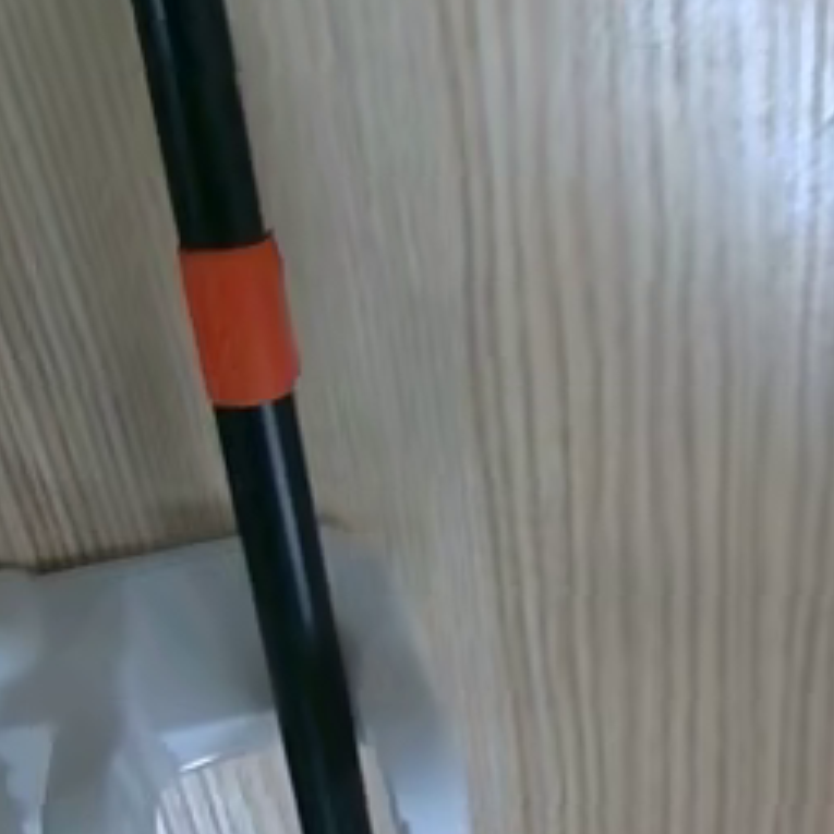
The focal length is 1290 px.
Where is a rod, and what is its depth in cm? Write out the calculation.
Location: (276, 475)
Endpoints: (193, 319), (283, 302)
Size in pixels = sqrt((283 - 193)^2 + (319 - 302)^2) = 92 px
Physical size ≈ 1.2 cm
Distance = focal length * physical size / size in pixels = 1290 * 1.2 / 92 = 16.8 cm
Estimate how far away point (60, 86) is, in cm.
17.4
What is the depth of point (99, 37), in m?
0.17
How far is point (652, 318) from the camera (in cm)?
21.0
